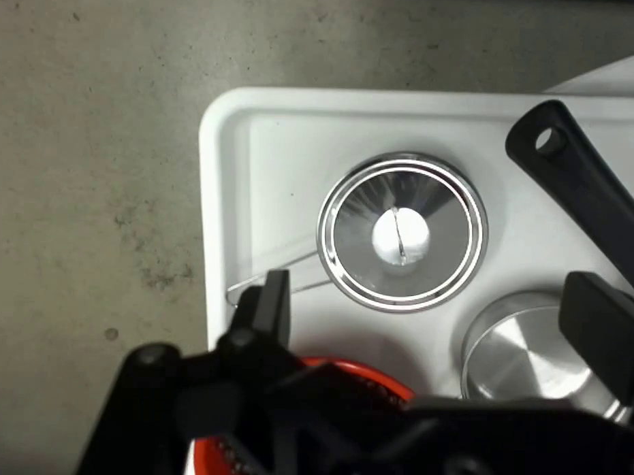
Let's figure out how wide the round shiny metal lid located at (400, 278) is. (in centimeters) It's about 9.9 centimeters across.
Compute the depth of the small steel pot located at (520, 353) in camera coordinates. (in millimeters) It's about 323 millimeters away.
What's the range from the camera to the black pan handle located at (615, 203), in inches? Around 8.9 inches.
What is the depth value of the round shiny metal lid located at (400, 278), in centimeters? Depth: 30.4 centimeters.
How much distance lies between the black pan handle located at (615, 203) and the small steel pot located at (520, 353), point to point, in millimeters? Around 134 millimeters.
